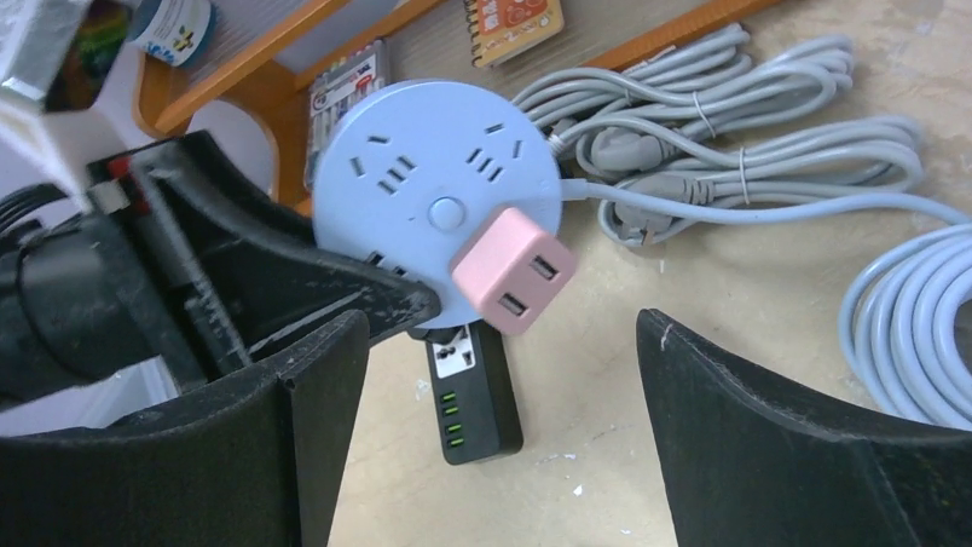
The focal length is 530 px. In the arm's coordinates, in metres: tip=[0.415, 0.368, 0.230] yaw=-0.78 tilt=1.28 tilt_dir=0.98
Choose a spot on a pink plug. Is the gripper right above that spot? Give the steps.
Pink plug: pixel (514, 265)
Going straight down, the gripper lands at: (686, 386)
Offset right in the image ≈ -0.015 m
Offset up in the image ≈ 0.028 m
Image right, in the arm's axes = (cos(yaw), sin(yaw)) = (cos(-0.78), sin(-0.78)) = (0.711, -0.703)
Image up, in the arm's axes = (-sin(yaw), cos(yaw)) = (0.703, 0.711)
Move = offset right × image right + offset up × image up = -0.015 × (0.711, -0.703) + 0.028 × (0.703, 0.711) = (0.009, 0.030) m
Target = tip + move = (0.415, 0.368) + (0.009, 0.030) = (0.424, 0.398) m
Length of the move = √(0.009² + 0.030²) = 0.031 m
Lined up (within 0.02 m)? 0.031 ≥ 0.02, so no
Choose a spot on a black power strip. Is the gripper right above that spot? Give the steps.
Black power strip: pixel (470, 380)
Going straight down, the gripper lands at: (686, 386)
Offset right in the image ≈ -0.139 m
Offset up in the image ≈ 0.009 m
Image right, in the arm's axes = (cos(yaw), sin(yaw)) = (cos(-0.78), sin(-0.78)) = (0.711, -0.703)
Image up, in the arm's axes = (-sin(yaw), cos(yaw)) = (0.703, 0.711)
Move = offset right × image right + offset up × image up = -0.139 × (0.711, -0.703) + 0.009 × (0.703, 0.711) = (-0.093, 0.104) m
Target = tip + move = (0.415, 0.368) + (-0.093, 0.104) = (0.322, 0.472) m
Length of the move = √((-0.093)² + 0.104²) = 0.140 m
Lined up (within 0.02 m)? 0.140 ≥ 0.02, so no
